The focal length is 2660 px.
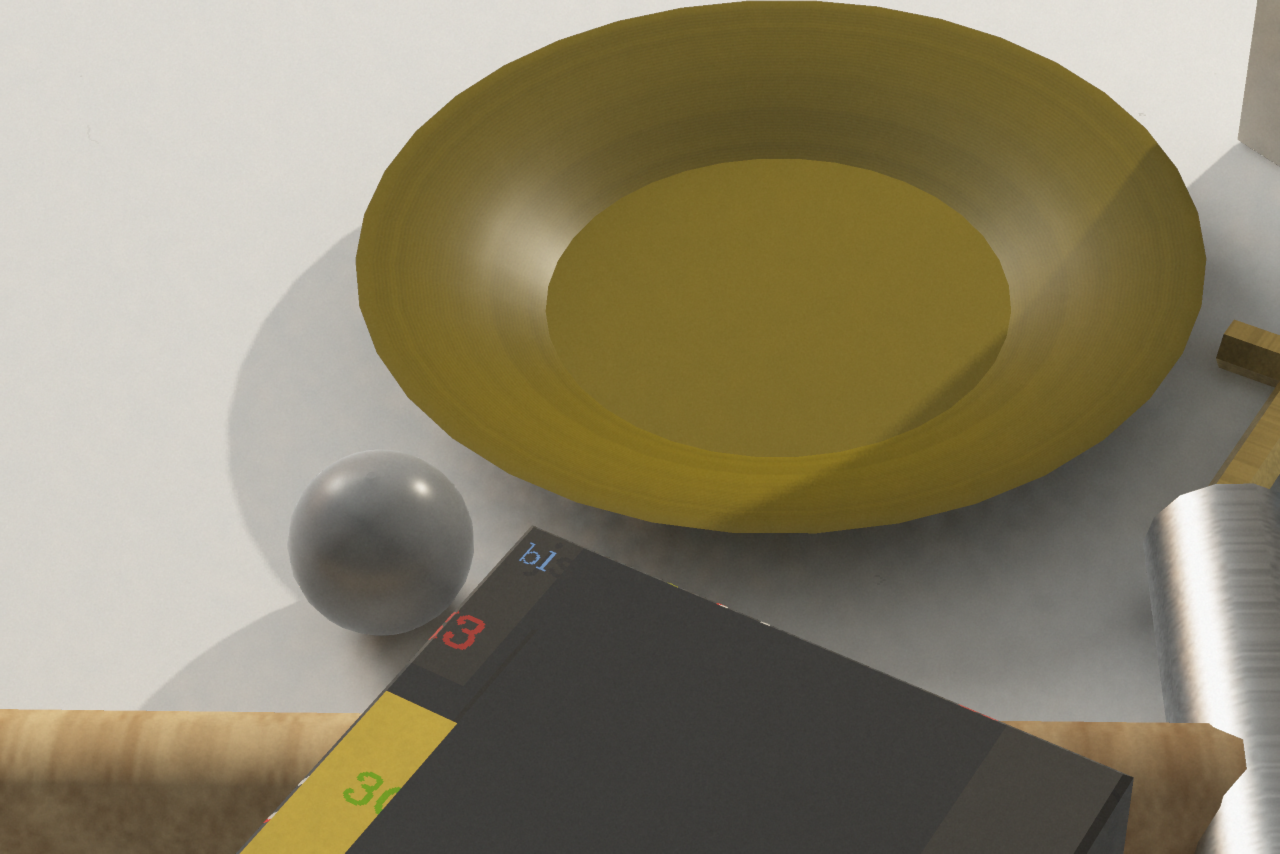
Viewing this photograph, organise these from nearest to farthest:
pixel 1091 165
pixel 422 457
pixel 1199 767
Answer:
pixel 1199 767
pixel 422 457
pixel 1091 165

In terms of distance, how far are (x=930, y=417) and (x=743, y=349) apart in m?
0.038

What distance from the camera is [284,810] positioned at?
24.3 centimetres

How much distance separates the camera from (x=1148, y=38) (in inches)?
22.03

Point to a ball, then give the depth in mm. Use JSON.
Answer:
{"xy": [380, 542], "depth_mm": 421}

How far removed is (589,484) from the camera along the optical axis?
44.1cm

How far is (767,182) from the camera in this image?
20.52 inches

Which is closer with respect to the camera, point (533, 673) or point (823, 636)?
point (533, 673)

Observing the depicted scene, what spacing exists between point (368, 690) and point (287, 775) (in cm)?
4.5

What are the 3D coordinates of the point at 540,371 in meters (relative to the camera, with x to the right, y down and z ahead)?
(-0.018, -0.010, 0.478)

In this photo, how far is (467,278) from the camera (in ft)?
1.612

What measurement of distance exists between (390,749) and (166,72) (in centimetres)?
34.1

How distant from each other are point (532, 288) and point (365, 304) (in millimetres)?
37

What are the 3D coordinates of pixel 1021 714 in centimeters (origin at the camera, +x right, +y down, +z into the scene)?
(6.1, 4.6, 42.4)

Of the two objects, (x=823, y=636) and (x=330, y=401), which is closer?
(x=823, y=636)

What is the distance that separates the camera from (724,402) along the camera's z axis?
0.474 m

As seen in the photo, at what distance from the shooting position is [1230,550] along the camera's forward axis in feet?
1.351

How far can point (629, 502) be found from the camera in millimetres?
435
